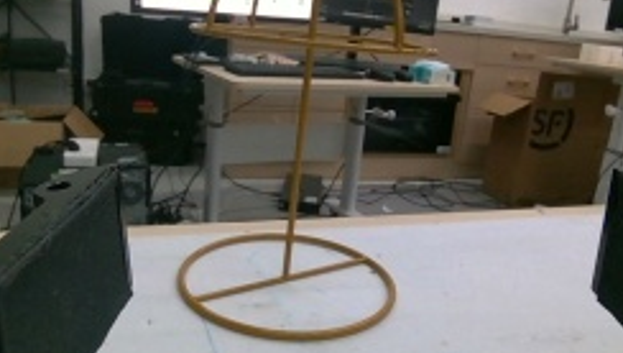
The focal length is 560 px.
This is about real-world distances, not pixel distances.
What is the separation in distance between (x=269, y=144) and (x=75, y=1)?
1471 mm

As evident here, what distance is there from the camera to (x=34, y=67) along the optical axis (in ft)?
9.292

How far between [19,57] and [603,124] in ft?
9.636

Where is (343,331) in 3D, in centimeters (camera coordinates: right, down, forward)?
(2.0, 9.8, 35.2)

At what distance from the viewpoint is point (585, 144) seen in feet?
8.942

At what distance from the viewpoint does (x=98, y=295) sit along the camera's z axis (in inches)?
3.52

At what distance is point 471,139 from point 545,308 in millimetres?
2780

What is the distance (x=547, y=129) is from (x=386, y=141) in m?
0.796

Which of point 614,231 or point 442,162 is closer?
point 614,231

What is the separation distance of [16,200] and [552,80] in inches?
95.64

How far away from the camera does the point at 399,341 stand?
0.352 m

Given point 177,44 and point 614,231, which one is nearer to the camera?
point 614,231

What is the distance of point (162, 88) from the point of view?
277.5 centimetres

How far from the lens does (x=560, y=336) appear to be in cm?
37.8

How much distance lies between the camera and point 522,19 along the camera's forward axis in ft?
11.248

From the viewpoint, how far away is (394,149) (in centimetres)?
300.2

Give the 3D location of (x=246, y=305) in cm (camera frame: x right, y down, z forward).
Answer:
(-4.4, 8.8, 37.9)

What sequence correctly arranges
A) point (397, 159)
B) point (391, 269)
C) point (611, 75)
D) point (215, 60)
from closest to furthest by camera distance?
point (391, 269)
point (215, 60)
point (611, 75)
point (397, 159)

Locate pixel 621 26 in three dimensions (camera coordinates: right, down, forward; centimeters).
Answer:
(161.4, -77.8, 286.8)

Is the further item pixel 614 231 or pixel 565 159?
pixel 565 159

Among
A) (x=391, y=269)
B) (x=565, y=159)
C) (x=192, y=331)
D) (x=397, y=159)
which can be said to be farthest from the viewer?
(x=397, y=159)

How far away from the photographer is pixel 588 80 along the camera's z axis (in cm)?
262.1

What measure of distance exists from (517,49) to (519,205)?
0.867m
